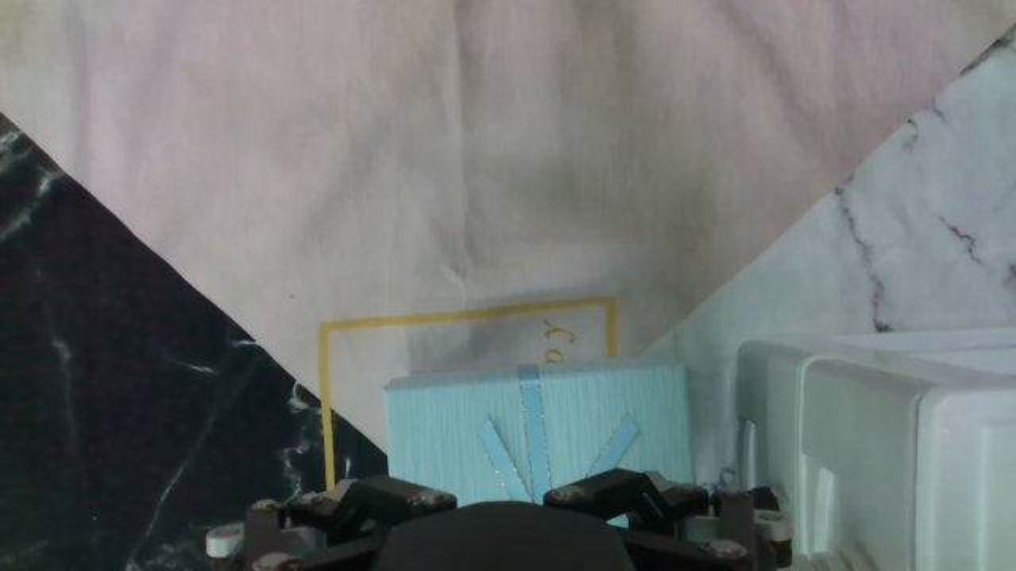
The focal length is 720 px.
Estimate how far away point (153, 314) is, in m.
0.419
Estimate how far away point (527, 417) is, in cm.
35.3
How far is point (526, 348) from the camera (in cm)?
42.2
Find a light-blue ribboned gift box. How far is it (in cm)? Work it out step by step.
Position in the image: (502, 433)
Edges: (390, 445), (689, 420)
Size in pixels = √((689 - 390)² + (445 - 420)²) = 300 px
True size ≈ 14.8 cm
Distance from the camera = focal length × true size / size in pixels = 720 × 14.8 / 300 = 35.5 cm
